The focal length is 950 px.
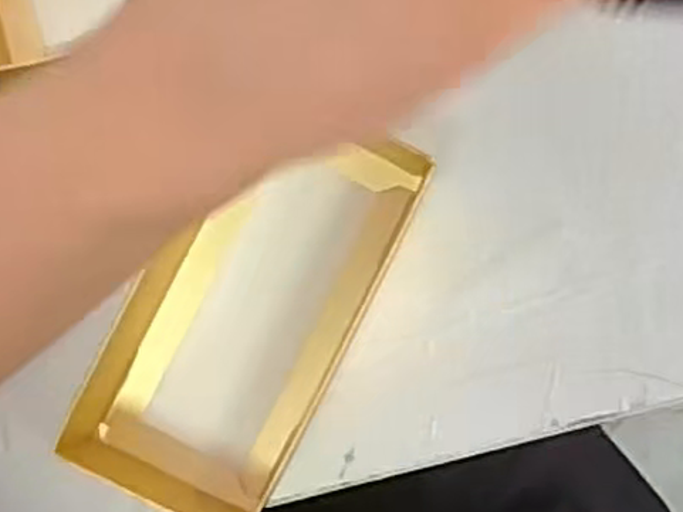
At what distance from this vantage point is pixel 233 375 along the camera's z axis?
0.282 meters

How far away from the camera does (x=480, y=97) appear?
27.5 centimetres

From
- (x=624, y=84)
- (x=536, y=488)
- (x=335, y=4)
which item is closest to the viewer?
(x=335, y=4)

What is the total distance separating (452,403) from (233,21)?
15.5cm

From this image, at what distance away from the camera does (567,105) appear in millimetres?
274

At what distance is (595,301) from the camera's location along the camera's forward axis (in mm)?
275

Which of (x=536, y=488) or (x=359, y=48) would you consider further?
(x=536, y=488)

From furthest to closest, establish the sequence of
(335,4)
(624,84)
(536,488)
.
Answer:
(536,488), (624,84), (335,4)

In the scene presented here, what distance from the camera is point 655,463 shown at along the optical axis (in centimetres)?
97.4

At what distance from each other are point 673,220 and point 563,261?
0.035 metres

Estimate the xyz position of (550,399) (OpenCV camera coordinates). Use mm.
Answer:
(62, 42, 274)

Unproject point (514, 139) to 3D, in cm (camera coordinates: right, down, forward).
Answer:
(5.0, -3.4, 27.5)

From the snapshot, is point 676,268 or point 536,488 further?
point 536,488

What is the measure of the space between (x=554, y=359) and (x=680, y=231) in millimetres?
53

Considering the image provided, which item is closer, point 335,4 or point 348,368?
point 335,4

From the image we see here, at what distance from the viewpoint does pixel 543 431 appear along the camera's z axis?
274 millimetres

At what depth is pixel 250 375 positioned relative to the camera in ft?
0.928

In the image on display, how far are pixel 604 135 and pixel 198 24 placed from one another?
6.11 inches

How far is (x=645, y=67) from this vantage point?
273 mm

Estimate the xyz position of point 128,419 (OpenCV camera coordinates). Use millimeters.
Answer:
(-62, 48, 281)

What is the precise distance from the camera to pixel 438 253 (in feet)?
0.913

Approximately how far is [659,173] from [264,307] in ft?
0.403
